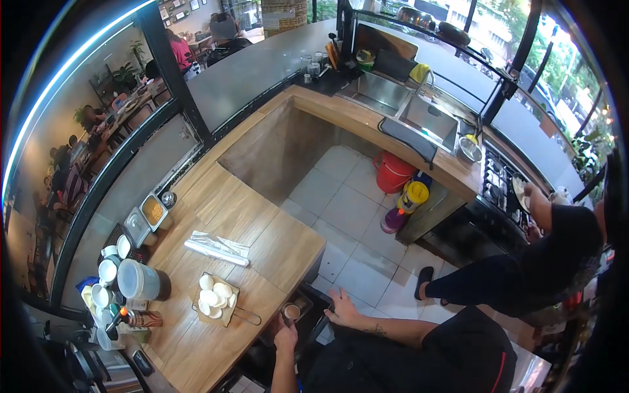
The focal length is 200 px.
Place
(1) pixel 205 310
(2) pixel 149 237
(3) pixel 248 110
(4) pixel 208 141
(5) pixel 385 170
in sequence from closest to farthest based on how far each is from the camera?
(1) pixel 205 310 < (2) pixel 149 237 < (4) pixel 208 141 < (3) pixel 248 110 < (5) pixel 385 170

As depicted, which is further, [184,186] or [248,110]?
[248,110]

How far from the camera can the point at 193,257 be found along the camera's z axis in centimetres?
64.2

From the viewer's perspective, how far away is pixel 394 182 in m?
1.57

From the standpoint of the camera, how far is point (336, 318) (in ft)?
1.96

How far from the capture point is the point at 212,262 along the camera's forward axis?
2.091 ft

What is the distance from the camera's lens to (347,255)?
153.5 centimetres

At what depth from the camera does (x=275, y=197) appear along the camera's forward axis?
1.57 m

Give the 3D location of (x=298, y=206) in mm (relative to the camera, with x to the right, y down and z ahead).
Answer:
(-118, 63, 1698)

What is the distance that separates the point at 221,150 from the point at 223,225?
1.236ft

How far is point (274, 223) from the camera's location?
2.331 ft

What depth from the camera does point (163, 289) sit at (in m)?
0.56

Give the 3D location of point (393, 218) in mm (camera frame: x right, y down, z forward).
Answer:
(624, 150, 1467)

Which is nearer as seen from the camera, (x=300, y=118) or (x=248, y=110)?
(x=248, y=110)

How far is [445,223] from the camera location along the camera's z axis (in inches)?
49.05

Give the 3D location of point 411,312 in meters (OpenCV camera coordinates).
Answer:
(0.785, 0.903, 1.286)

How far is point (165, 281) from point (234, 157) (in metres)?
0.67

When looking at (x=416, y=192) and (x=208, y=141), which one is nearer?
(x=208, y=141)

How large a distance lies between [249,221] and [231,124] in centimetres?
51.7

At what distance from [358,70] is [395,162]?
74.1 centimetres

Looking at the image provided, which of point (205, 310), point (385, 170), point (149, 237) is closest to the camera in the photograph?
point (205, 310)

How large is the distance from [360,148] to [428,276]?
1355mm

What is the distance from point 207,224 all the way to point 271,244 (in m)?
0.27
